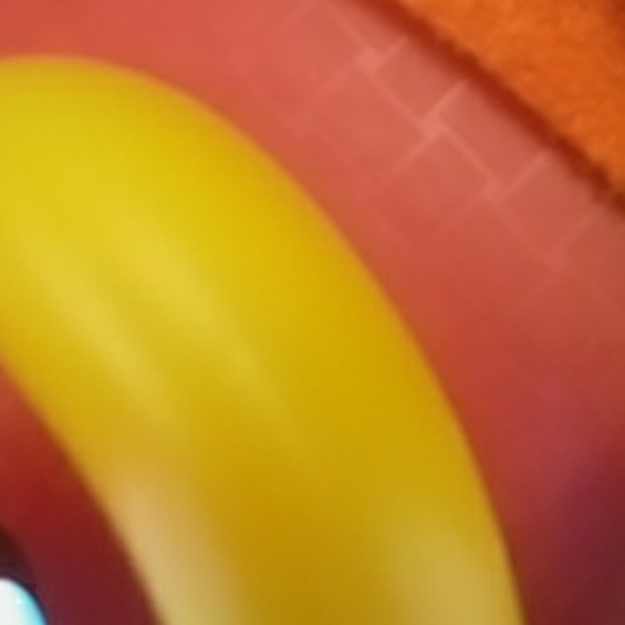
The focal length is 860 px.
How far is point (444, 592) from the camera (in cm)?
5.6
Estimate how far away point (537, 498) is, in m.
0.076
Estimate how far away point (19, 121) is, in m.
0.059
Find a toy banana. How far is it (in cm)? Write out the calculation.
Position in the image: (230, 457)
Opposite edges: (118, 532), (426, 364)
Size in pixels = sqrt((426 - 118)^2 + (532 - 364)^2) = 351 px
Actual size: about 2.4 cm
Distance from the camera = focal length * actual size / size in pixels = 860 * 2.4 / 351 = 5.9 cm
